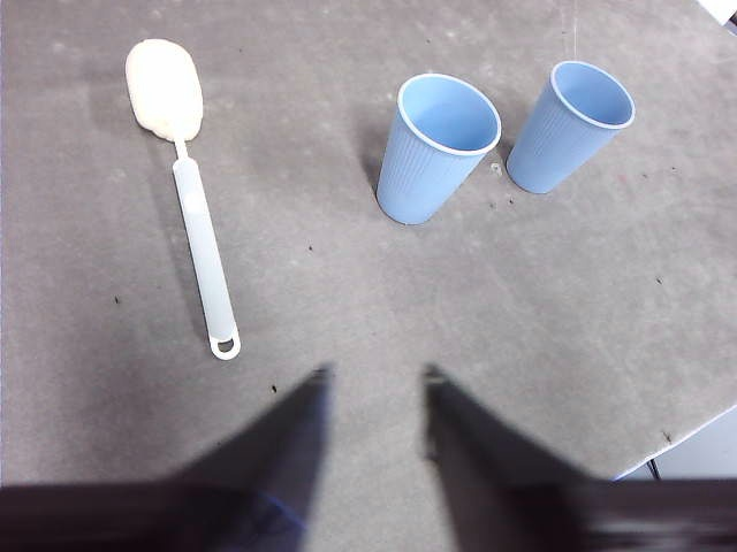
The cup brush at (189, 196) sits 393 millimetres from the camera.
The estimated depth of the point at (496, 37) from the camera is 659 millimetres.
In this photo, of the point at (613, 349) and the point at (700, 170), the one closer to the camera is the point at (613, 349).
From the viewpoint of this photo, the point at (412, 426) is 374 millimetres away.
Looking at the point at (177, 382) and the point at (434, 62), what sits nearer the lens is the point at (177, 382).
The point at (263, 507) has a depth from the camera of 79 millimetres.
